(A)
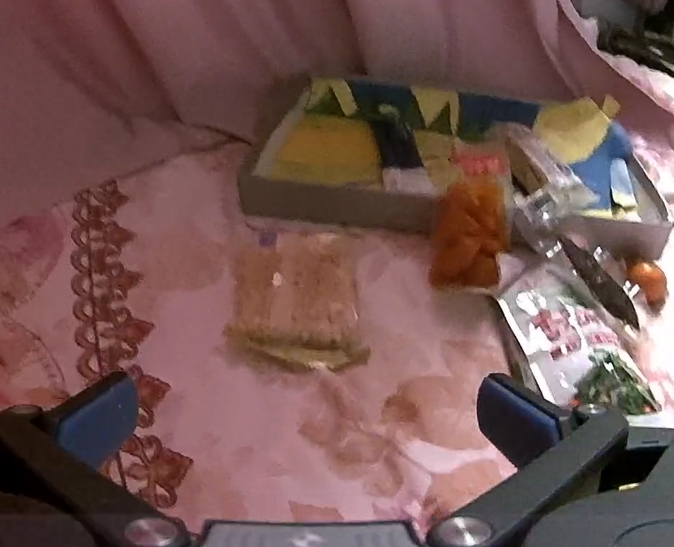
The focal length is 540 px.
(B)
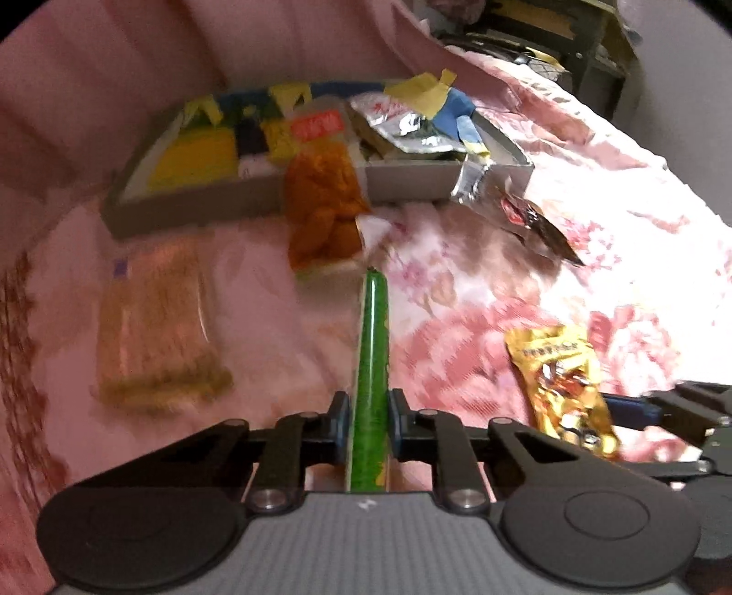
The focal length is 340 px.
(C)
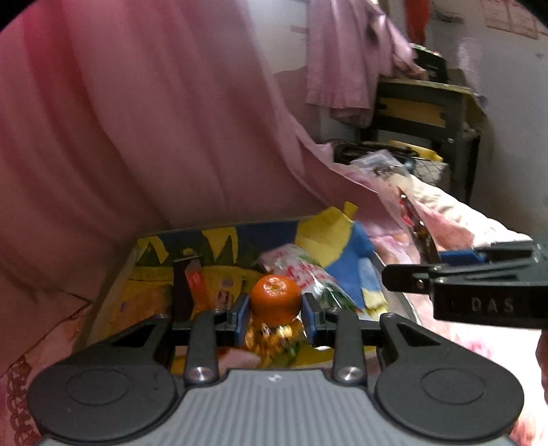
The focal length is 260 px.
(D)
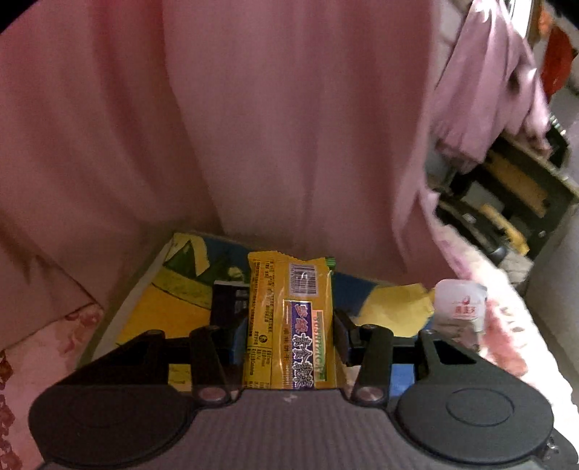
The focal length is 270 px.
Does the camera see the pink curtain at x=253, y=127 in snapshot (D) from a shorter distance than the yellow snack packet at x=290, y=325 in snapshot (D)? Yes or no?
No
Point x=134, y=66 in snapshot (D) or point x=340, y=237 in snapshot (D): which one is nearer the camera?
Point x=134, y=66 in snapshot (D)
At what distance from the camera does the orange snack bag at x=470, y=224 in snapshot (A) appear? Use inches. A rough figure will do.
About 14 inches
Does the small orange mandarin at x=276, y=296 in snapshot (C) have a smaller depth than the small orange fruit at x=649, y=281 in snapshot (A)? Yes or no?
Yes
